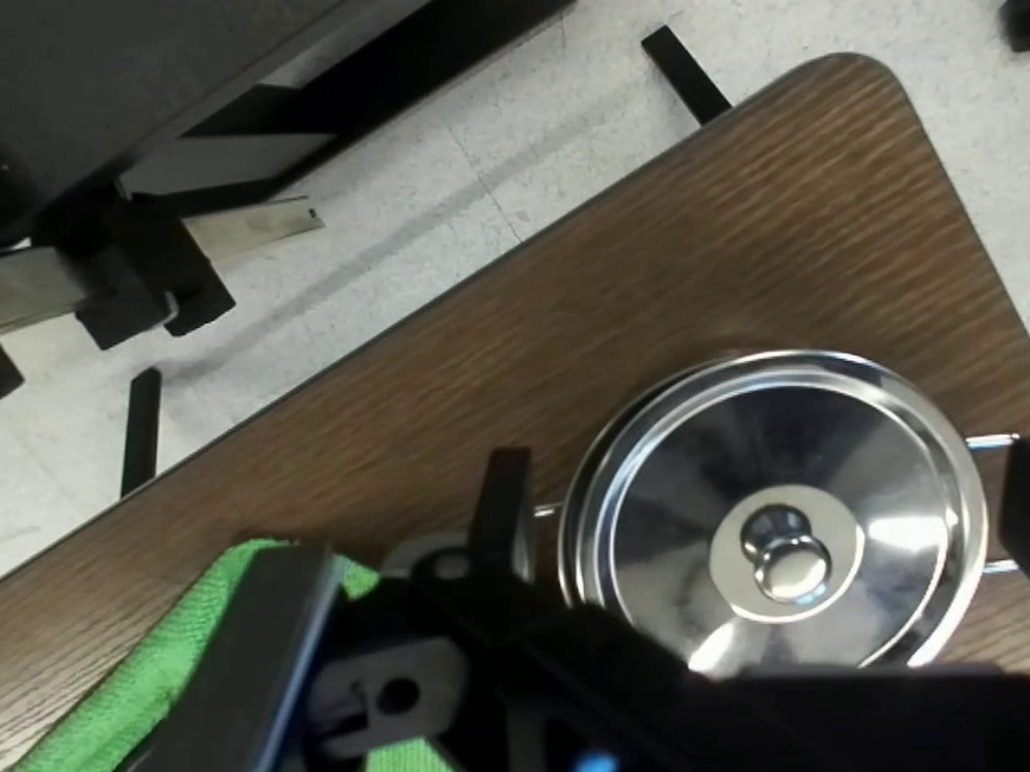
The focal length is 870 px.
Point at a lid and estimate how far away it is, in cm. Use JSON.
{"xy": [697, 463], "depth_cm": 20.9}
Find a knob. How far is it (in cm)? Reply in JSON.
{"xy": [791, 564], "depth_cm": 20.8}
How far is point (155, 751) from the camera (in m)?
0.083
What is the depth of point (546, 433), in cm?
24.2
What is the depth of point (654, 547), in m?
0.214
